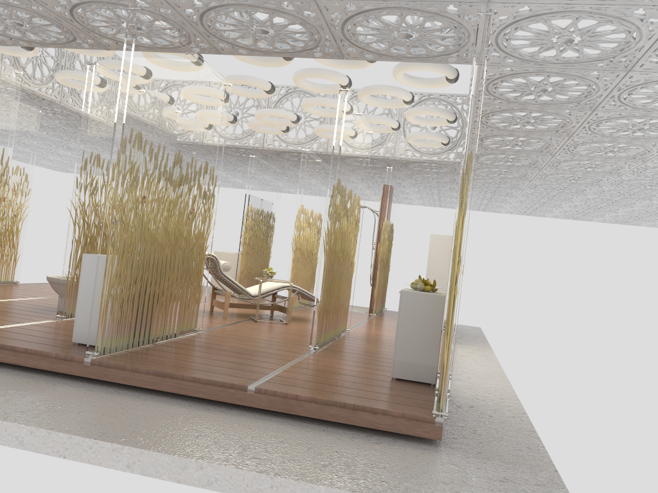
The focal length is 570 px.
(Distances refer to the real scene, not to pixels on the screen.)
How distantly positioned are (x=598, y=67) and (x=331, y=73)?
115 inches

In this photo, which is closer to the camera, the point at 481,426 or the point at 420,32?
the point at 481,426

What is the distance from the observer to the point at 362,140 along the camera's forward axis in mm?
6667

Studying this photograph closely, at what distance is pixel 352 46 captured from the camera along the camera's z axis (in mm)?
5023

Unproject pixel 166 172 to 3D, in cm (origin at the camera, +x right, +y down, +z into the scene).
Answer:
(-137, -62, 482)

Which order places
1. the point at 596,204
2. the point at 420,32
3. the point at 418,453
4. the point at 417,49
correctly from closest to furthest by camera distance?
the point at 418,453 < the point at 420,32 < the point at 417,49 < the point at 596,204

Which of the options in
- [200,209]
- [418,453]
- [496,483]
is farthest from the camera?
[200,209]

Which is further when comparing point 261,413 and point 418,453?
point 261,413

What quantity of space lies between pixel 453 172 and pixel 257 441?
8520 millimetres

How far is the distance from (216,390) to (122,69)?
2.42 meters

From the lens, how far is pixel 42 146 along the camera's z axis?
13801mm

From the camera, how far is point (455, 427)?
4013 mm

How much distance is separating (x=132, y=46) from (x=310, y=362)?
9.48ft

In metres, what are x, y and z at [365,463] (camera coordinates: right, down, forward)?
(0.20, 1.18, 3.10)

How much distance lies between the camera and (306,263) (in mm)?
9785

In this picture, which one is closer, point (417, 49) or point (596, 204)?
point (417, 49)

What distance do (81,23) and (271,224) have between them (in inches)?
266

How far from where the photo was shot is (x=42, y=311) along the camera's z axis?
6105 mm

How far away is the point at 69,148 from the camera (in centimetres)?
1360

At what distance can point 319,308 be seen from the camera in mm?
5638

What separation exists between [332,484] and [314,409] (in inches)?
37.3

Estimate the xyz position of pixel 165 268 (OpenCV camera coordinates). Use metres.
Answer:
(-1.43, 0.19, 4.98)

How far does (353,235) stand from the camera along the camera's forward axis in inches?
267
